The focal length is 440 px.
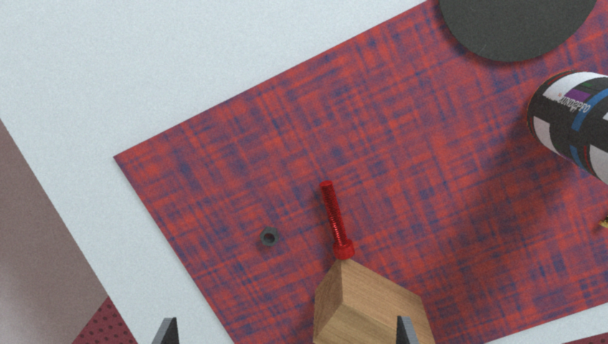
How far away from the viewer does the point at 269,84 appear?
303 mm

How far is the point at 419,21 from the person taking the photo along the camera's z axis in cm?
28.5

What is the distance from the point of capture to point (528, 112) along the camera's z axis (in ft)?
0.965

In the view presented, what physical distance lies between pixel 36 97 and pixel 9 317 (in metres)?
0.457

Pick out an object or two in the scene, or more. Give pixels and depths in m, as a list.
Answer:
- nut [267,240]: 0.340 m
- bolt [336,222]: 0.323 m
- block [364,307]: 0.295 m

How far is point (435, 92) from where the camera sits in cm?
29.9

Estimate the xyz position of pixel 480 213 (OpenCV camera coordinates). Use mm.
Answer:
(130, 30, 327)

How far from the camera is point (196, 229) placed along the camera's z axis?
0.344m

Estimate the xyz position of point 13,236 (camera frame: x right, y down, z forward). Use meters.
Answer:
(-0.440, 0.098, 0.673)

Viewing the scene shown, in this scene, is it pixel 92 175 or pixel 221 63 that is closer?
pixel 221 63

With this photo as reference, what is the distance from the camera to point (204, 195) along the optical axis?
1.095 feet

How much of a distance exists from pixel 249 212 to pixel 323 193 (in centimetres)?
6.0

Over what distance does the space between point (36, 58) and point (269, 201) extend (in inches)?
7.49

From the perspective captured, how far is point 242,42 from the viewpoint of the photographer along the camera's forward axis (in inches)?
11.70

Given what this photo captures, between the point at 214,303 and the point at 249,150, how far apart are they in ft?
0.451

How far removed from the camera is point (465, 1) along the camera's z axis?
0.904 ft

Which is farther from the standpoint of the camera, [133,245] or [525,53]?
[133,245]

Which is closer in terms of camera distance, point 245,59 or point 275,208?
point 245,59
